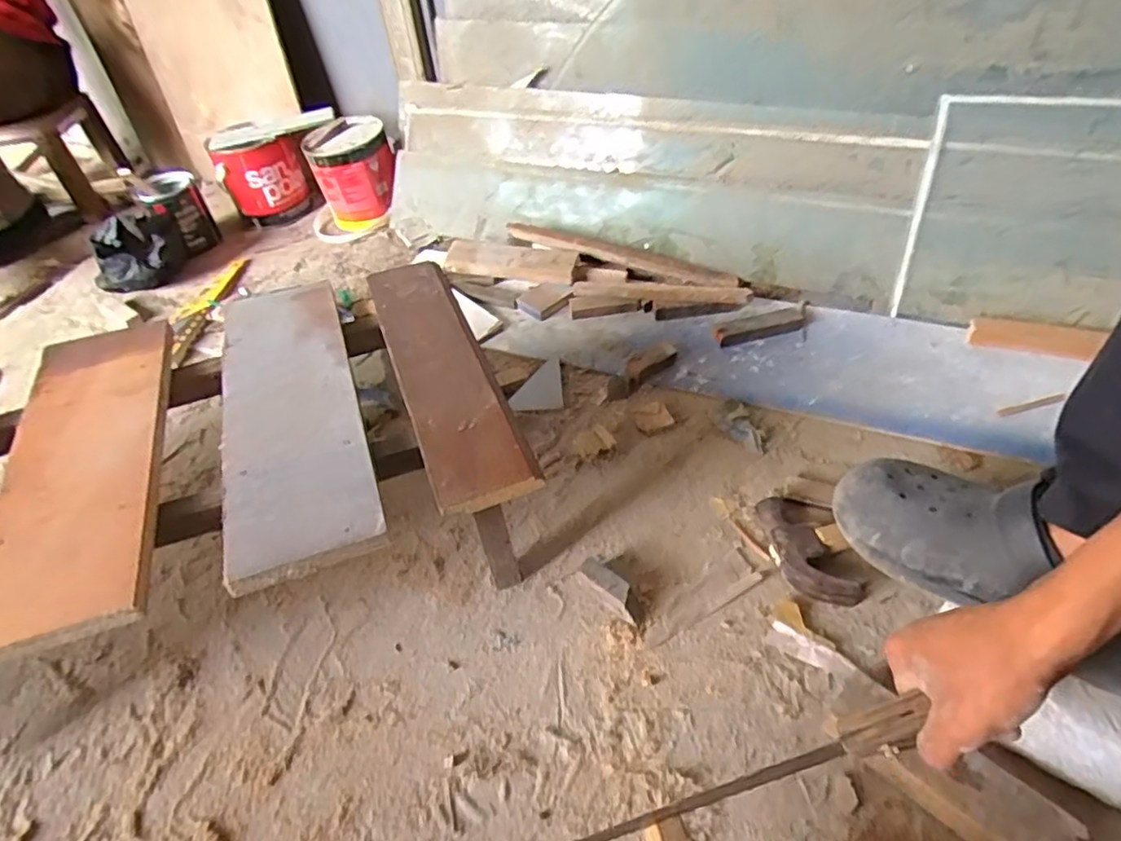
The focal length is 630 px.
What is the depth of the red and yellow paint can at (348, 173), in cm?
121.2
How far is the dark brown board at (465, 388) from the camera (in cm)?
59.2
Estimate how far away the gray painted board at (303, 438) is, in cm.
55.5
